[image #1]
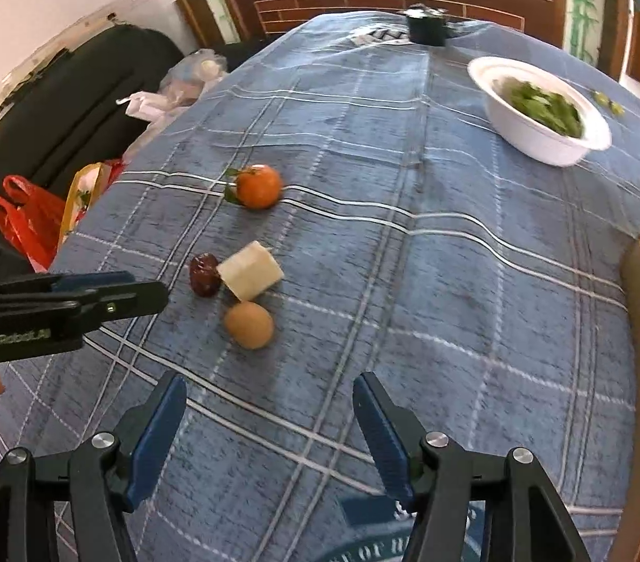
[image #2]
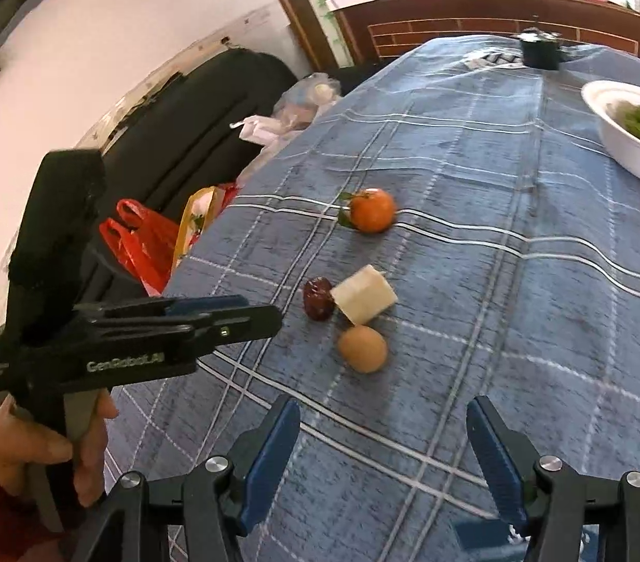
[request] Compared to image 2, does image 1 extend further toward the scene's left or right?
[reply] right
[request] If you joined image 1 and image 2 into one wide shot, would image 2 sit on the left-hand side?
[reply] yes
